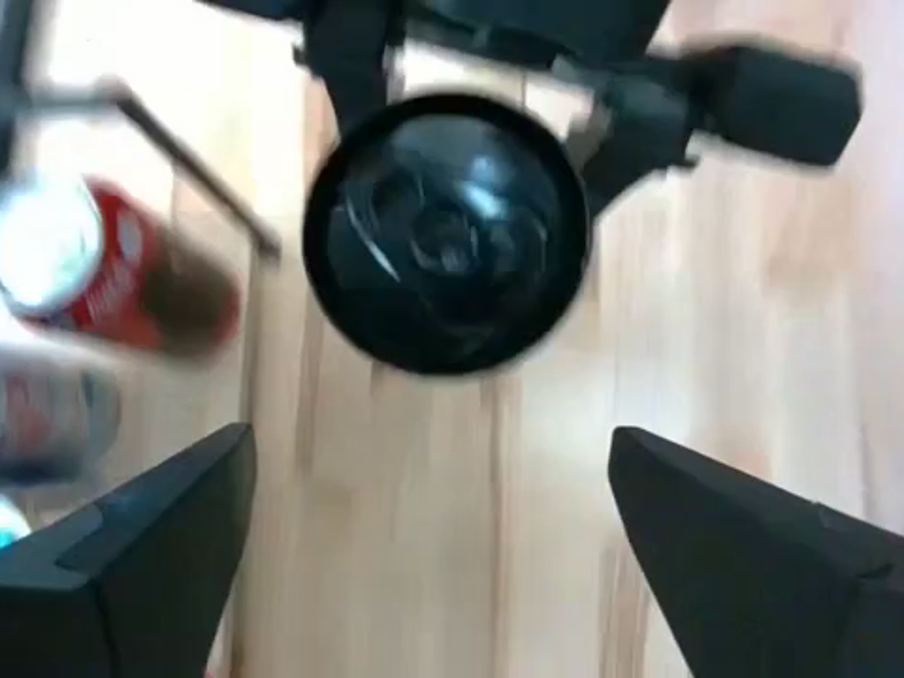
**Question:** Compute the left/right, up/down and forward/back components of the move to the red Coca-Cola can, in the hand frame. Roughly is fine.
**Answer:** Left by 11 cm; up by 0 cm; forward by 12 cm

